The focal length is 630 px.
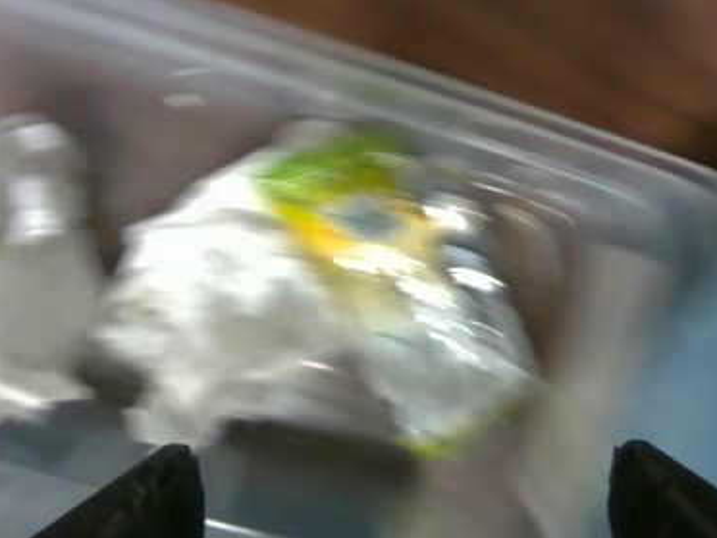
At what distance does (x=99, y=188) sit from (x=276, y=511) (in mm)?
139

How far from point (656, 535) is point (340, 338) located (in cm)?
15.8

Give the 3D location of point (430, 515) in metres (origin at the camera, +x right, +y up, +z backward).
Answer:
(0.029, -0.096, -0.245)

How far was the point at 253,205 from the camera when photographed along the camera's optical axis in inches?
8.12

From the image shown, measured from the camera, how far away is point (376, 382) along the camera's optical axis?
226 mm

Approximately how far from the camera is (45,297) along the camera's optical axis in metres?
0.21

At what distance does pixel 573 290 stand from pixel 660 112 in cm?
7.5

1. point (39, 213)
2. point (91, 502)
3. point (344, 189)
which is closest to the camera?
point (91, 502)

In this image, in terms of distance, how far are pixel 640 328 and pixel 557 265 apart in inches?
1.64

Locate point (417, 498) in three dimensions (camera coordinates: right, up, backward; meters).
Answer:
(0.023, -0.089, -0.245)

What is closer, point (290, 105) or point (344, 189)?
point (344, 189)

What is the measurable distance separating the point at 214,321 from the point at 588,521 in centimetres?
16.3

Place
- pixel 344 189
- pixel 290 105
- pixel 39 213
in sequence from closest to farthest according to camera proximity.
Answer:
pixel 344 189, pixel 39 213, pixel 290 105

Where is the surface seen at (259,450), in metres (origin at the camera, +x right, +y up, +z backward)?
(-0.037, -0.069, -0.243)

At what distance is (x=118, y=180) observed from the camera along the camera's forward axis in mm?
235

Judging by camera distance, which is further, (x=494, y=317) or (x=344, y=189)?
(x=494, y=317)

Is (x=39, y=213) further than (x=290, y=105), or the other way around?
(x=290, y=105)

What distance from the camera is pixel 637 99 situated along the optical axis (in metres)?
0.23

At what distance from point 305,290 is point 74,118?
0.11 metres

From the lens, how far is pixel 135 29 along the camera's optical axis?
0.758 ft

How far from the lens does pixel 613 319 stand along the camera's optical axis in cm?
23.3

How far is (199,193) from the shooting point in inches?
8.20

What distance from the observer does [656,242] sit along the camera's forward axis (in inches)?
9.09
